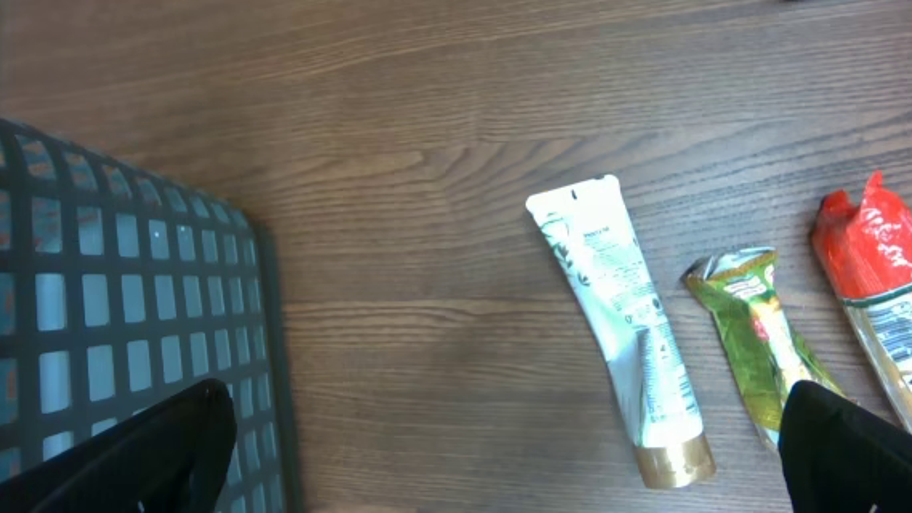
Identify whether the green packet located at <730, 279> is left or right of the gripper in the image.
right
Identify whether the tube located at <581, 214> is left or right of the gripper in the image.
right
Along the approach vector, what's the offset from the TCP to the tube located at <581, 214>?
about 26.8 cm
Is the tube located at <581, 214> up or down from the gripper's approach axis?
down
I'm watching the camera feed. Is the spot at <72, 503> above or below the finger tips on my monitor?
below
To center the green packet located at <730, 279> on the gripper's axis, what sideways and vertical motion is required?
right: 14.6 cm, then down: 10.3 cm
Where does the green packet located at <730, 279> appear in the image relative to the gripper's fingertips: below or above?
above
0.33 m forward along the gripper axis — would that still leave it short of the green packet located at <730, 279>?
no
